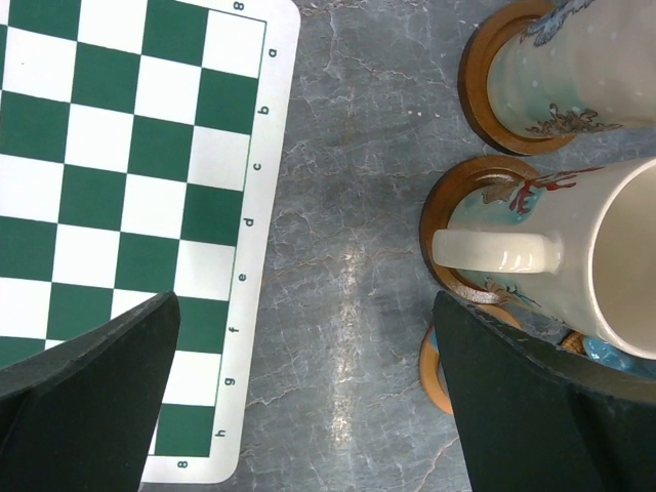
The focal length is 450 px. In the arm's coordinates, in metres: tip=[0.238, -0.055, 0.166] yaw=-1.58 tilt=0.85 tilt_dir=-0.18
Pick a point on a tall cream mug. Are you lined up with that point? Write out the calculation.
Tall cream mug: at (631, 267)
Going straight down, the gripper lands at: (264, 263)
Offset right in the picture ~ 0.200 m
Offset up in the picture ~ 0.002 m
Picture right, in the arm's axes = (cos(yaw), sin(yaw)) = (cos(-1.58), sin(-1.58)) = (-0.009, -1.000)
Picture up, in the arm's axes = (-sin(yaw), cos(yaw)) = (1.000, -0.009)
Move = offset right * picture right + offset up * picture up = 0.200 * (-0.009, -1.000) + 0.002 * (1.000, -0.009) = (0.000, -0.200) m
New position = tip + move = (0.238, -0.055) + (0.000, -0.200) = (0.238, -0.255) m
Distance to move = sqrt(0.000**2 + (-0.200)**2) = 0.200 m
Lined up (within 0.02 m)? 0.200 >= 0.02, so no
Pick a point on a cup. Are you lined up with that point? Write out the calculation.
Cup: at (616, 64)
Going straight down, the gripper lands at: (264, 263)
Offset right in the picture ~ 0.153 m
Offset up in the picture ~ 0.101 m
Picture right, in the arm's axes = (cos(yaw), sin(yaw)) = (cos(-1.58), sin(-1.58)) = (-0.009, -1.000)
Picture up, in the arm's axes = (-sin(yaw), cos(yaw)) = (1.000, -0.009)
Move = offset right * picture right + offset up * picture up = 0.153 * (-0.009, -1.000) + 0.101 * (1.000, -0.009) = (0.100, -0.154) m
New position = tip + move = (0.238, -0.055) + (0.100, -0.154) = (0.338, -0.209) m
Distance to move = sqrt(0.100**2 + (-0.154)**2) = 0.184 m
Lined up (within 0.02 m)? 0.184 >= 0.02, so no
